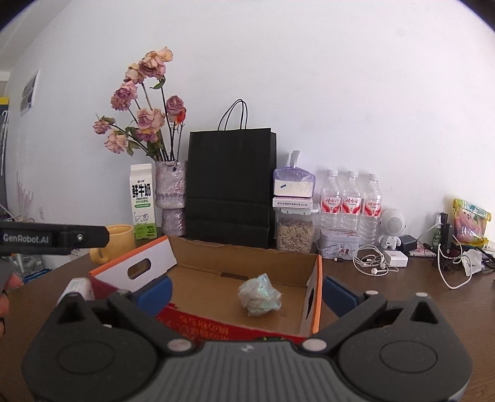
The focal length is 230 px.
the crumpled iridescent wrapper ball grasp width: 5.8 cm
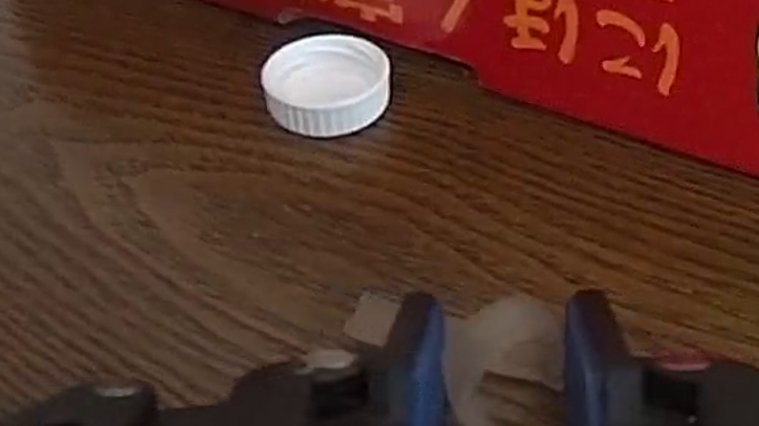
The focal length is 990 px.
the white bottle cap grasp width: 3.1 cm
